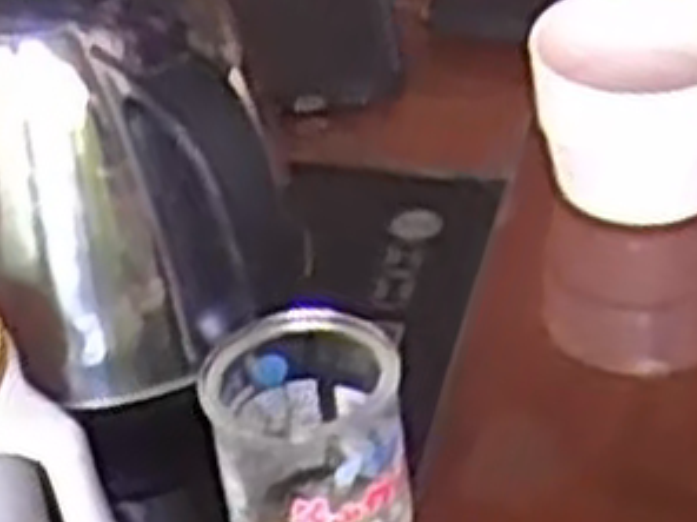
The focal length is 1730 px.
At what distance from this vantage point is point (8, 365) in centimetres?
47.2

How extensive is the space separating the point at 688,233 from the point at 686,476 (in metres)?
0.148

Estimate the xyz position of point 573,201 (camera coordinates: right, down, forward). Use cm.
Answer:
(8.4, -2.3, 64.7)

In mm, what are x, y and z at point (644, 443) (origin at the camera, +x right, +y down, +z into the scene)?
(92, 57, 534)

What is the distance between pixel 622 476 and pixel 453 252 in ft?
0.514

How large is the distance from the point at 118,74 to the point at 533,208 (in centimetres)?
20.5

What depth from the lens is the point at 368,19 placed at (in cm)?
75.9

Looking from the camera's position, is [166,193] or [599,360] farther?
[599,360]

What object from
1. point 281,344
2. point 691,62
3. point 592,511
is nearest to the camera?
point 281,344

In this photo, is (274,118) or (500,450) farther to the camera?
(274,118)

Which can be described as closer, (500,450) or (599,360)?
(500,450)

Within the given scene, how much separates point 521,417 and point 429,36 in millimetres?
260

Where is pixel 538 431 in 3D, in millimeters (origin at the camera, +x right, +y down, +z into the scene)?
(60, 54, 541)

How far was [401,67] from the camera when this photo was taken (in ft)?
2.530

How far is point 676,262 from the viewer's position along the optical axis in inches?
25.34

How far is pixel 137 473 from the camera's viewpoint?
1.853 ft

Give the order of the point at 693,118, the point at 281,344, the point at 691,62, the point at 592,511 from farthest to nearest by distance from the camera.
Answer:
1. the point at 691,62
2. the point at 693,118
3. the point at 592,511
4. the point at 281,344

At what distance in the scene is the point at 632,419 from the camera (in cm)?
55.1

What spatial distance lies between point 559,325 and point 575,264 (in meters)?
0.024

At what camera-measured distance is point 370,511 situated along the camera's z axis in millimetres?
441

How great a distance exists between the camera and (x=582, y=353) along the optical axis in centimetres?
64.8

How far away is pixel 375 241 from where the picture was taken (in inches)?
26.78

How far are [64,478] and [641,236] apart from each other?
261mm
